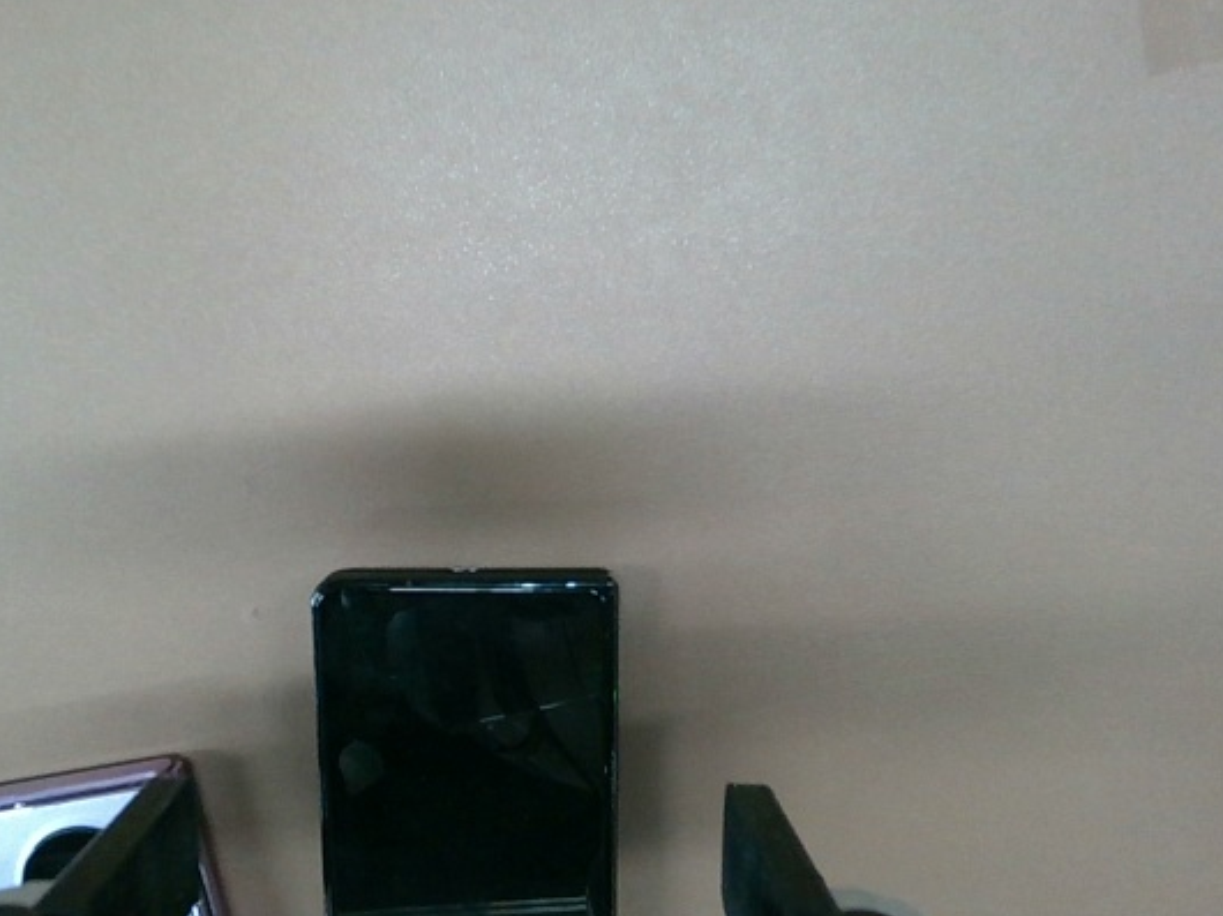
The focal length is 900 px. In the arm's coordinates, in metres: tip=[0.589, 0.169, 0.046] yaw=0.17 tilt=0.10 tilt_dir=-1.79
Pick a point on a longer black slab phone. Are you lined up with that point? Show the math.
Longer black slab phone: pixel (462, 679)
Going straight down, the gripper lands at: (481, 701)
Gap right in the image: about -0.005 m
Gap up in the image: about 0.006 m
Image right, in the arm's axes = (cos(yaw), sin(yaw)) = (cos(0.17), sin(0.17)) = (0.986, 0.169)
Image up, in the arm's axes = (-sin(yaw), cos(yaw)) = (-0.169, 0.986)
Move = gap right * image right + gap up * image up = -0.005 * (0.986, 0.169) + 0.006 * (-0.169, 0.986) = (-0.006, 0.005) m
Target = tip + move = (0.589, 0.169) + (-0.006, 0.005) = (0.583, 0.174) m
Length of the move = sqrt((-0.006)^2 + 0.005^2) = 0.008 m
Lined up (within 0.02 m)? 0.008 < 0.02, so yes
